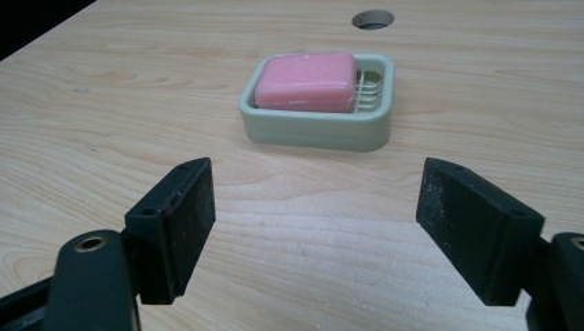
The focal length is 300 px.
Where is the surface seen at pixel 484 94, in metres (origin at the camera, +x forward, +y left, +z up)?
(0.250, -0.162, 0.060)

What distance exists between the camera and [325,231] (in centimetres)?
19.7

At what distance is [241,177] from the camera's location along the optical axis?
237mm

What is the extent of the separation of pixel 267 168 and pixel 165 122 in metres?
0.132

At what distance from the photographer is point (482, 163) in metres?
0.209

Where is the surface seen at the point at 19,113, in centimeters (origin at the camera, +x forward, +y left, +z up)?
(36.0, 32.8, 6.2)

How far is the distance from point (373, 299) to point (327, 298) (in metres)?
0.026

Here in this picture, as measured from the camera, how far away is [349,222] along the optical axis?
7.80 inches

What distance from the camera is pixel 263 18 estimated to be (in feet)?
1.341

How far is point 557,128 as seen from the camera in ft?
0.712

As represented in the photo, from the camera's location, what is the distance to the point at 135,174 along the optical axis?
0.853 ft

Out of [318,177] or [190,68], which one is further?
[190,68]

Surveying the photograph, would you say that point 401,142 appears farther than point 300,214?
Yes

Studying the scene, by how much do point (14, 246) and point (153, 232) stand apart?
25.5 cm

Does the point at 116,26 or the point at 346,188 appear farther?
the point at 116,26

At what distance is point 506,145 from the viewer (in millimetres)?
215

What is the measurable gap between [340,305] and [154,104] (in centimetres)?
27.5

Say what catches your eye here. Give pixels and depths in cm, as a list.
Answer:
- pale green soap dish (317, 128): 22.7 cm
